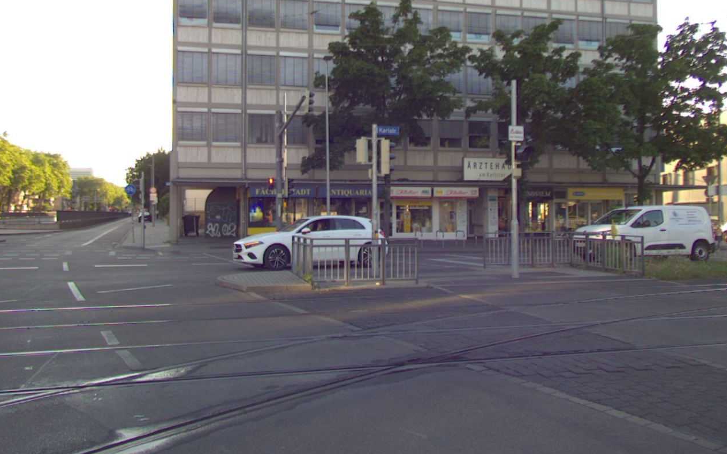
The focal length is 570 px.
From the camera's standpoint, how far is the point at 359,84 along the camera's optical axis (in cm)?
2632

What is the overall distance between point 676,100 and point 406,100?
13.7m

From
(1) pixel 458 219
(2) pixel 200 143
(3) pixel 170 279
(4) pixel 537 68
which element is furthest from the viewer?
(1) pixel 458 219

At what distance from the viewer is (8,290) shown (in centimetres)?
1075

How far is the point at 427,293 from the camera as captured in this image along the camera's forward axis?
11.3 metres

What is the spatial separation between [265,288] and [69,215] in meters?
47.0

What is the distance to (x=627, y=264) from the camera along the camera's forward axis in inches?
618

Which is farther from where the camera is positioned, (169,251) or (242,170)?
(242,170)

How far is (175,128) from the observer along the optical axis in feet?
94.0

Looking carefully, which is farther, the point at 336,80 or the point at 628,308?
the point at 336,80

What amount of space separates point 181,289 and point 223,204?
22103mm

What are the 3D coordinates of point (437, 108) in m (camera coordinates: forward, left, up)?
(26.04, -3.31, 5.19)

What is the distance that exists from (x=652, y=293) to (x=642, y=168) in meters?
21.5

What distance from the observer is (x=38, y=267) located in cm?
1568

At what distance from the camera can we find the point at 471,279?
1358 cm

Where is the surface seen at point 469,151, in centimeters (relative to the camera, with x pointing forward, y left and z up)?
(3316, -596, 422)

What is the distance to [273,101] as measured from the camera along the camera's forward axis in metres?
30.0

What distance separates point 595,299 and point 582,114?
21.5m

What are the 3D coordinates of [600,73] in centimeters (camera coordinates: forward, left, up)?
(3019, -1206, 770)

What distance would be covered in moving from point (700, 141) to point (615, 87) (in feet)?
16.8

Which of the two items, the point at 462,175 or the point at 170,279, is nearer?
the point at 170,279

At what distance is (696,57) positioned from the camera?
3042 centimetres

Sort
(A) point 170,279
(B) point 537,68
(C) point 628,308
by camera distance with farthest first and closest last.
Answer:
(B) point 537,68 → (A) point 170,279 → (C) point 628,308
